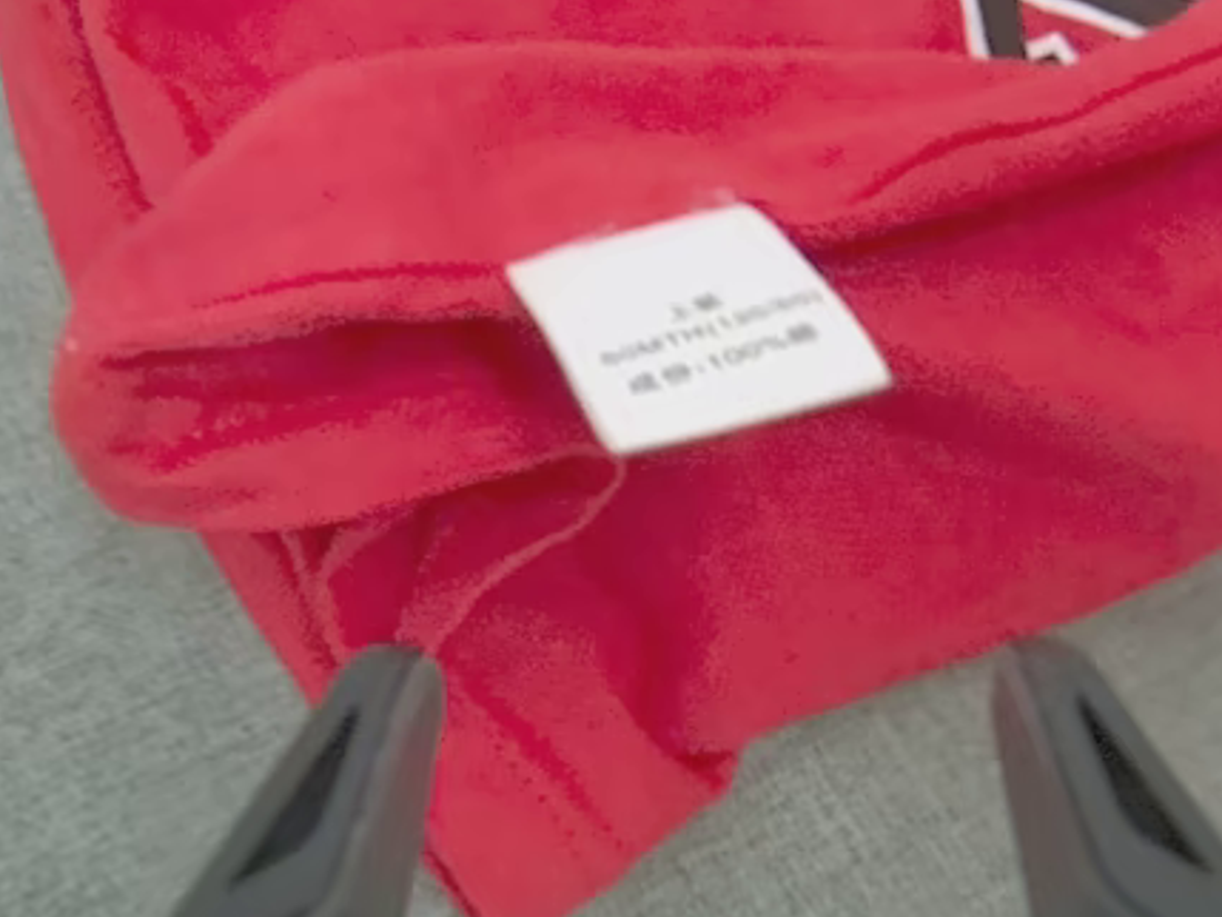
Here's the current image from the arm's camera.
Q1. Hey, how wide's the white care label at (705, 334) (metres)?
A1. 0.027 metres

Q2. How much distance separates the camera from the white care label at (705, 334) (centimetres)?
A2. 13.0 centimetres

